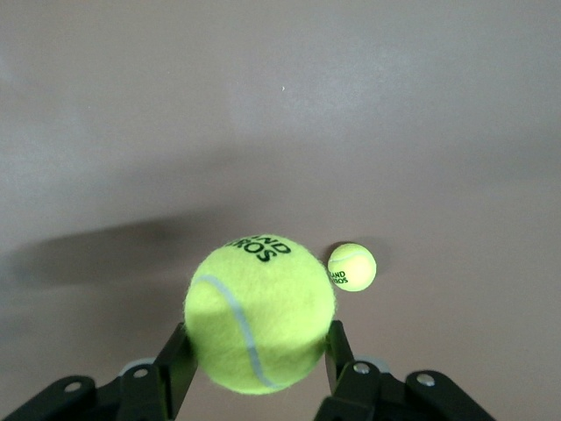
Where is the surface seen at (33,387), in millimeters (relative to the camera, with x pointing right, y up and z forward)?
(-415, -292, 561)

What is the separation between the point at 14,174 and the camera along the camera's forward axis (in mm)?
474

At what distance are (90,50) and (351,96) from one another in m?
0.346

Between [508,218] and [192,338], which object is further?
[508,218]

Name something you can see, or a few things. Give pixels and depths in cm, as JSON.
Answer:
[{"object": "ball", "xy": [259, 324], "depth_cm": 12.6}]

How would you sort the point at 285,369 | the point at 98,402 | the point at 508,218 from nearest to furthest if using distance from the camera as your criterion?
the point at 98,402 → the point at 285,369 → the point at 508,218

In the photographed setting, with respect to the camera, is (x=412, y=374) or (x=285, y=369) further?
(x=285, y=369)

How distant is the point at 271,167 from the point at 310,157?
0.057m

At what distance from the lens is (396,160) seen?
1.568 feet

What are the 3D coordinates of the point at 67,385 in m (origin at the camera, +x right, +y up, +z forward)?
(-0.065, -0.053, 0.102)

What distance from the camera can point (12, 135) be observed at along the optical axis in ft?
1.511

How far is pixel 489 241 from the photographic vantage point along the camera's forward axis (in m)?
0.510

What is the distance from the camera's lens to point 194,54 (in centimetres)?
43.9

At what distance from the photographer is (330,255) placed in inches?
19.36

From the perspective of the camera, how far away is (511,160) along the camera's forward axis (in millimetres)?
480

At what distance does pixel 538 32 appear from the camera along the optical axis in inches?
17.26

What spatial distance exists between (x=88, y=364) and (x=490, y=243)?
2.193 ft
